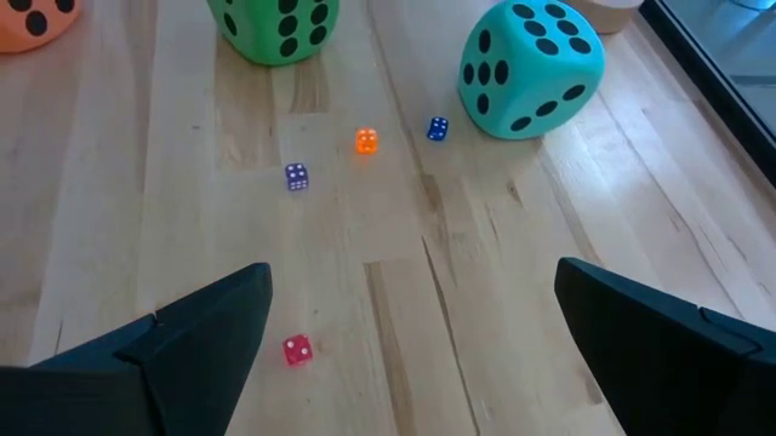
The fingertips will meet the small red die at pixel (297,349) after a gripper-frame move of 5.8 cm left, 8.6 cm down and 7.7 cm forward.
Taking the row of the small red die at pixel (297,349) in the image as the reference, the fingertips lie above it.
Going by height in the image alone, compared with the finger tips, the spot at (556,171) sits higher.
